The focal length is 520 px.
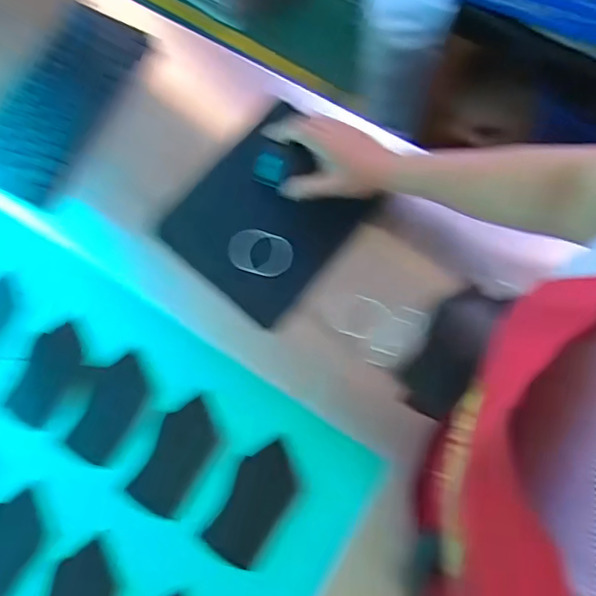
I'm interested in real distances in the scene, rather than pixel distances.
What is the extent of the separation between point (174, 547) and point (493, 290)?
455mm

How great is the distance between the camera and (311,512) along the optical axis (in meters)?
0.59

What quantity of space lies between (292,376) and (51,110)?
18.52 inches

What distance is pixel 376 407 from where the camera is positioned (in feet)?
1.93

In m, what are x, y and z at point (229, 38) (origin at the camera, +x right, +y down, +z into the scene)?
(-0.236, -0.894, 1.713)

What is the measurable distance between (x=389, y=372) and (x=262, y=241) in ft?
0.70

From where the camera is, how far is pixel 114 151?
68.9 cm

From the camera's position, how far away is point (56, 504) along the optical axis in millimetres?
610

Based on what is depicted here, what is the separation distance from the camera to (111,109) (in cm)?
69.5

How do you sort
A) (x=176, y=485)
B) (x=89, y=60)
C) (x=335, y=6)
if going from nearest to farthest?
(x=176, y=485)
(x=89, y=60)
(x=335, y=6)

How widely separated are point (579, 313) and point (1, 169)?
0.68 meters

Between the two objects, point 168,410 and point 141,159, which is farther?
point 141,159

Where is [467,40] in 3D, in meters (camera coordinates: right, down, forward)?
(0.325, -0.494, 0.937)

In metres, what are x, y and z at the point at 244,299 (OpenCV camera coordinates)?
(-0.062, 0.000, 0.613)

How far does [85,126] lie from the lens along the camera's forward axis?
0.69 m

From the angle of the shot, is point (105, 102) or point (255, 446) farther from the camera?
point (105, 102)

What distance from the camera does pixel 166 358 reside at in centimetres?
62.9

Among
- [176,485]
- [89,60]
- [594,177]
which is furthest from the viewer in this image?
[89,60]

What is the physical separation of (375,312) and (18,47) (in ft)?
2.54

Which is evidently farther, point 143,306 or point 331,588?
point 143,306

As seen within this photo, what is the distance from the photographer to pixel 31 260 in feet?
2.16

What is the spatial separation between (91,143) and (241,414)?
1.328ft

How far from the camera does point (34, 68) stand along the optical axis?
0.67 metres
